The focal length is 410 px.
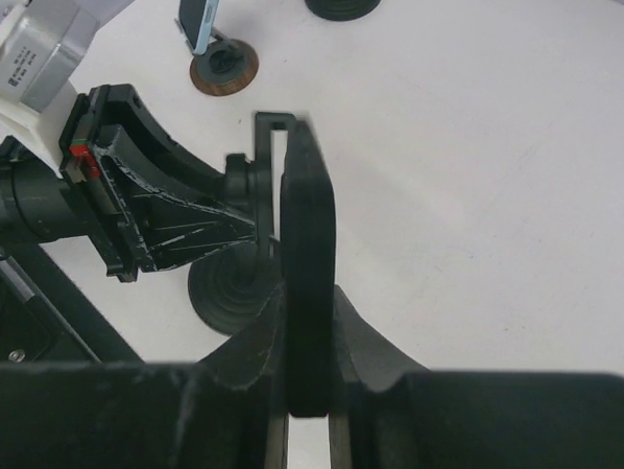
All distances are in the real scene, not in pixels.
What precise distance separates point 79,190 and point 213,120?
32.9cm

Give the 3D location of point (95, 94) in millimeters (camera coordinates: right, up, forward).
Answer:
(-124, 80, 234)

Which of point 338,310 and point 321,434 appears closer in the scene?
point 338,310

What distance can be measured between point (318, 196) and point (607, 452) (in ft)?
0.245

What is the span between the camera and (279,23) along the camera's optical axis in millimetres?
572

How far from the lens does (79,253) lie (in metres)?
0.468

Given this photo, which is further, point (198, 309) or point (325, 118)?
point (325, 118)

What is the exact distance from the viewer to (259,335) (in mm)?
94

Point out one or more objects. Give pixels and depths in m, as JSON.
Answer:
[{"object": "black phone", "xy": [305, 239], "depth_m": 0.098}]

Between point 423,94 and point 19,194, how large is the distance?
1.419 ft

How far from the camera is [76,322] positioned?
17.26 inches

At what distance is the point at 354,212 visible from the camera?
0.450 meters

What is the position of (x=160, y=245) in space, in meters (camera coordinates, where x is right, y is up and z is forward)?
(-0.098, -0.008, 0.263)

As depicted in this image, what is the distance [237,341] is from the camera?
0.092 meters

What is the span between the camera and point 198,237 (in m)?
0.271

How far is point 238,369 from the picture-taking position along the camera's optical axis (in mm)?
74

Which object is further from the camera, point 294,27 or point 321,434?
point 294,27

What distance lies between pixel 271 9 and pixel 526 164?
40.3cm
